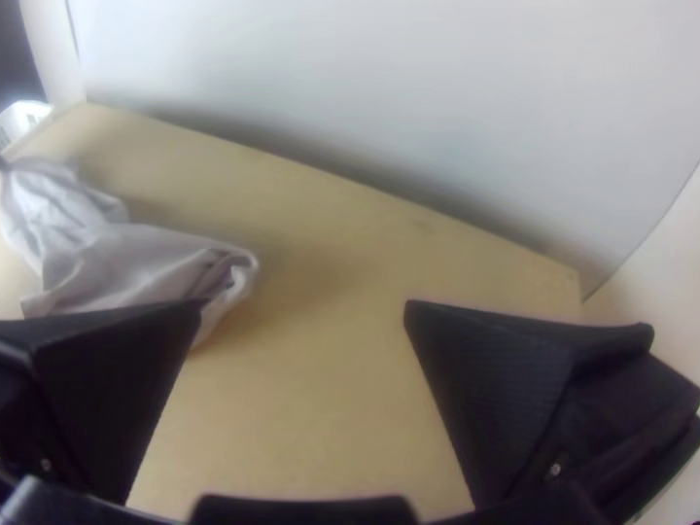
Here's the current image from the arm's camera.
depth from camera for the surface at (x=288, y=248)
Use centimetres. Depth: 44.0 centimetres.
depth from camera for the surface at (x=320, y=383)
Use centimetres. Depth: 34.7 centimetres.
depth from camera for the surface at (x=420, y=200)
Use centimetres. Depth: 76.7 centimetres.
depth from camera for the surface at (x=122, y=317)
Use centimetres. Depth: 6.3 centimetres.
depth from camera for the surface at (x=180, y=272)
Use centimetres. Depth: 31.0 centimetres.
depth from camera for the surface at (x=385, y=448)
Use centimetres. Depth: 31.6 centimetres.
